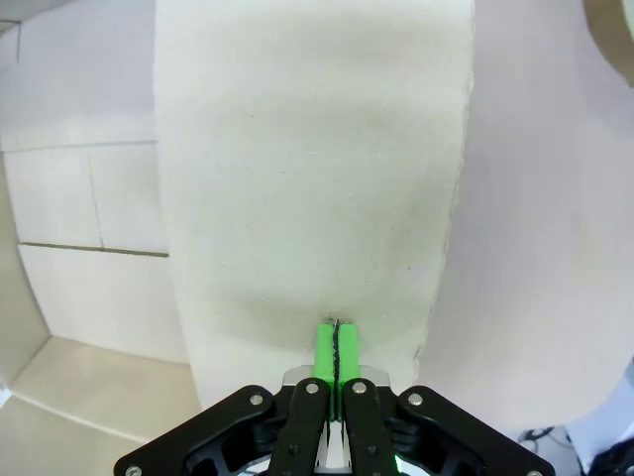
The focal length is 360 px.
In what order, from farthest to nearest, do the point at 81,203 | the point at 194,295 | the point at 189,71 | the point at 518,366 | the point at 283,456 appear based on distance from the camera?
the point at 518,366 → the point at 81,203 → the point at 194,295 → the point at 189,71 → the point at 283,456

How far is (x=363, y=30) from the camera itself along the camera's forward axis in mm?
105

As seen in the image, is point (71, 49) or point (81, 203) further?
point (81, 203)

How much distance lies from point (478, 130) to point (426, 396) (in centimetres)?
19.6

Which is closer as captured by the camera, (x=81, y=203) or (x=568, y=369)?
(x=81, y=203)

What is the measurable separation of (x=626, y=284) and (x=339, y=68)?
35.6 cm

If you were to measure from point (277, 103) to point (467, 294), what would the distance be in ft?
0.75

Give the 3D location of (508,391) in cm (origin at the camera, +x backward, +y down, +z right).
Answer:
(-32.6, 15.5, 20.5)

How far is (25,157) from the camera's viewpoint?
246 mm

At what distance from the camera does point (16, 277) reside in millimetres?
280

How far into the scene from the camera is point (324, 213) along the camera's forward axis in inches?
5.25

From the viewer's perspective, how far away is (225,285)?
0.16 m

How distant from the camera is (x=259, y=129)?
0.12 metres

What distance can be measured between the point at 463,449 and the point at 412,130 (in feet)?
0.33

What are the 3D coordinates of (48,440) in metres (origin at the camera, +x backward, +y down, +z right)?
(-0.219, 0.174, -0.241)

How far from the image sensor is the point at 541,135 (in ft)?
0.72

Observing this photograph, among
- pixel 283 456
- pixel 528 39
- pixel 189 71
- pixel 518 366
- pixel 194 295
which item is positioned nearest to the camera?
pixel 283 456

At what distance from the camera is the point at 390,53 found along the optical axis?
0.11 m

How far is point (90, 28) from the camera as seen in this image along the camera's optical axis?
0.656 feet

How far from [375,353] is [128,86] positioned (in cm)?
24.4

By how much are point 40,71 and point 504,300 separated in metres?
0.45

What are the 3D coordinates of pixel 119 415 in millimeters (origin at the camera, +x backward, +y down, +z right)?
(-264, 152, -179)

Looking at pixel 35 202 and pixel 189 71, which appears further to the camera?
pixel 35 202
